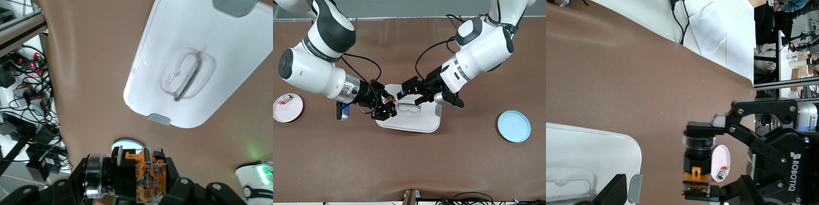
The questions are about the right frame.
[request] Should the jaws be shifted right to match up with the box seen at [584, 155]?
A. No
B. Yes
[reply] A. No
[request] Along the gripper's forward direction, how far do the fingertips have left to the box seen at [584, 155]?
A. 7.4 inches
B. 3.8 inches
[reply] A. 7.4 inches
